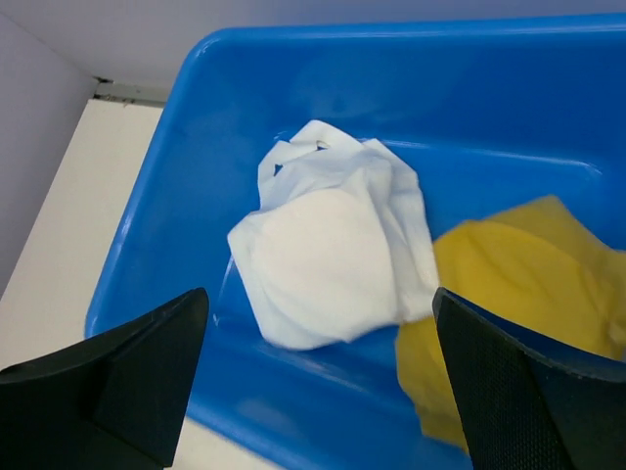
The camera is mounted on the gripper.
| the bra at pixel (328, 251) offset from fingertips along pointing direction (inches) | 5.0 |
